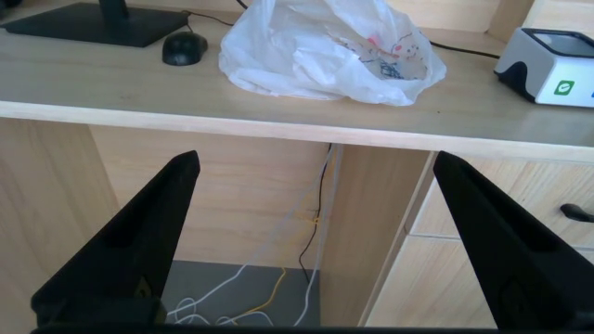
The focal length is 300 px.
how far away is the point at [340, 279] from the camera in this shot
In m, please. Approximately 0.759 meters.
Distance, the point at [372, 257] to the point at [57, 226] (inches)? Estimated: 30.8 inches.
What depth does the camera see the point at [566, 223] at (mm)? About 364 millimeters from the camera.
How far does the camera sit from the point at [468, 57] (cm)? The point at [468, 57] sits about 51.7 centimeters away.
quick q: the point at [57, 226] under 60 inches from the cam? Yes.
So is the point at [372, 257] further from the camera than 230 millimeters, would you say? Yes.
